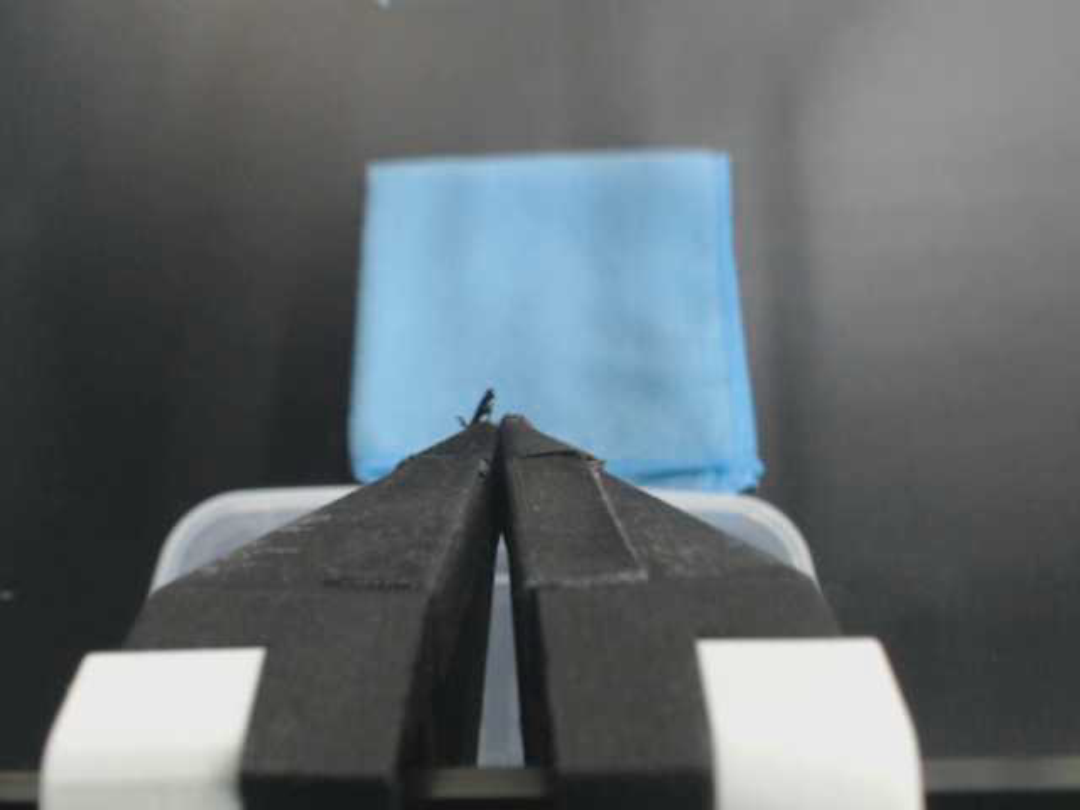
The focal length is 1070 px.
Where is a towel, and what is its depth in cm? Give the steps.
Position in the image: (549, 313)
Endpoints: (356, 322), (741, 322)
Apparent size = 741 − 356 = 385 px
Physical size ≈ 15.7 cm
Depth = focal length × physical size ÷ apparent size = 1070 × 15.7 ÷ 385 = 43.6 cm
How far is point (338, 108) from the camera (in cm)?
49.2
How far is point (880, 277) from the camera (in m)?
0.445
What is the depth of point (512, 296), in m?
0.435
